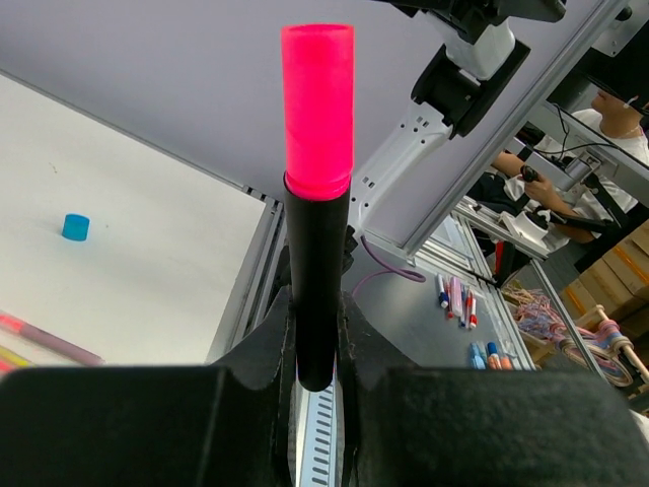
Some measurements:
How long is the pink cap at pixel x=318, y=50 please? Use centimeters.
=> approx. 3.5 cm
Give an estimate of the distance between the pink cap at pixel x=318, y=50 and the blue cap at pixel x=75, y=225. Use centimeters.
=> approx. 50.2 cm
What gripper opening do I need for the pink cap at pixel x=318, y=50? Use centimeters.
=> approx. 1.4 cm
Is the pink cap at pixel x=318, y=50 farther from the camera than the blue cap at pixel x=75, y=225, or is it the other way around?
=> the blue cap
